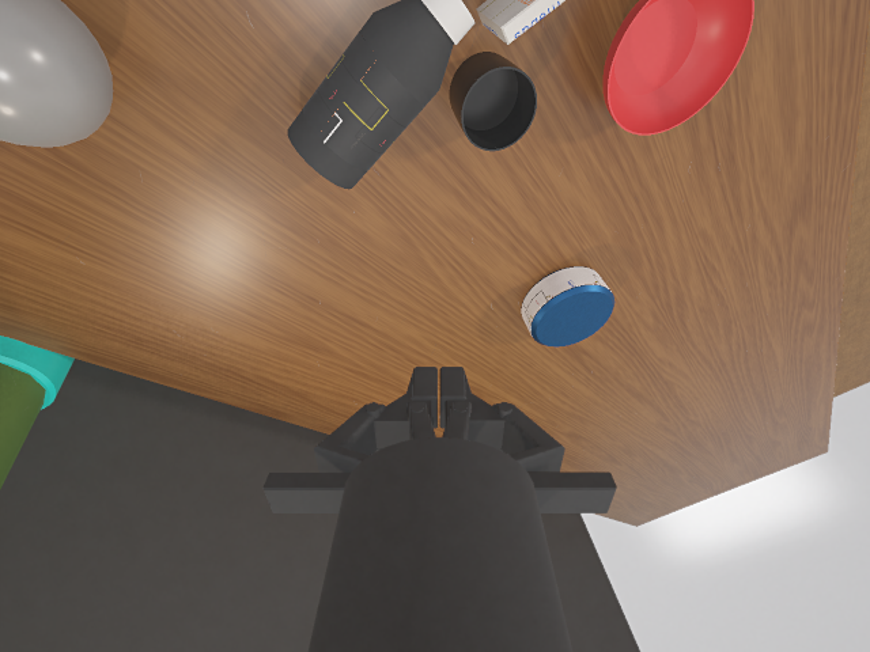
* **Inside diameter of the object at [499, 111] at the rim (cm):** 4.3
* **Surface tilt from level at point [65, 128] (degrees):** 51
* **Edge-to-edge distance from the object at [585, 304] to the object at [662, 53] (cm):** 13.1
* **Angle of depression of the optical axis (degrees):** 41
